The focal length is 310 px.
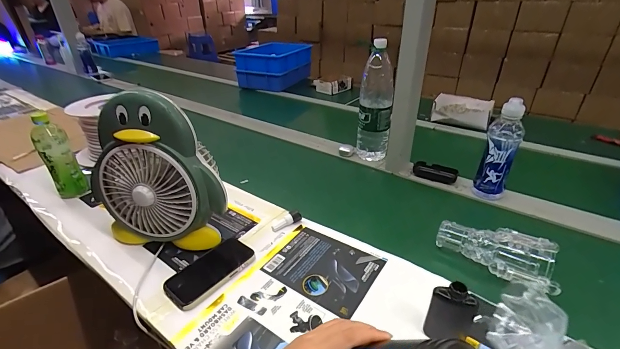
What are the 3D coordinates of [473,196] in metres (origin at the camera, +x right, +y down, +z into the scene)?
(0.397, 0.053, 0.766)

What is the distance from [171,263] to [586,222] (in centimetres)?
85.8

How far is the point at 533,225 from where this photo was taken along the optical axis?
71.3 cm

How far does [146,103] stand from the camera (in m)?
0.53

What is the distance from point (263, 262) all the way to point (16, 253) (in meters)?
1.05

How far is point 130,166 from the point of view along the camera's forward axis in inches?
22.50

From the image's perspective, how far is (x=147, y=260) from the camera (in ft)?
1.97

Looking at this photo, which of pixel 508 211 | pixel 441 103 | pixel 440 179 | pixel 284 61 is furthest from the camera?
pixel 284 61

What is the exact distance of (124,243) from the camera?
63.7 centimetres

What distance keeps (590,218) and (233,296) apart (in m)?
0.76

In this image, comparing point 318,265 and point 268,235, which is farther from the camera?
point 268,235

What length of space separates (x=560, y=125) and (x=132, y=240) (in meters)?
1.30

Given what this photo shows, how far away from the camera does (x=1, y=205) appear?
1.03 meters

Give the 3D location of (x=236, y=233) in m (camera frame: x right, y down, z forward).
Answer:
(-0.154, 0.123, 0.655)

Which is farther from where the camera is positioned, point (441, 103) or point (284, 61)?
point (284, 61)

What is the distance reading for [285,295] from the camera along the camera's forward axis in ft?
1.71

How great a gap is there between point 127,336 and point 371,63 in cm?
93.8

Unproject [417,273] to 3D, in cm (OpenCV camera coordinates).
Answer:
(18.9, 17.4, 55.3)

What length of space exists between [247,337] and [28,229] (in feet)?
3.59

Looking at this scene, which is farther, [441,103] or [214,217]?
[441,103]

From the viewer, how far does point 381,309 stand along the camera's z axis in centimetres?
50.0

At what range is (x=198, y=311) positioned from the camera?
0.50 m

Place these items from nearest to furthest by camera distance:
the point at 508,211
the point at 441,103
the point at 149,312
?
the point at 149,312 → the point at 508,211 → the point at 441,103
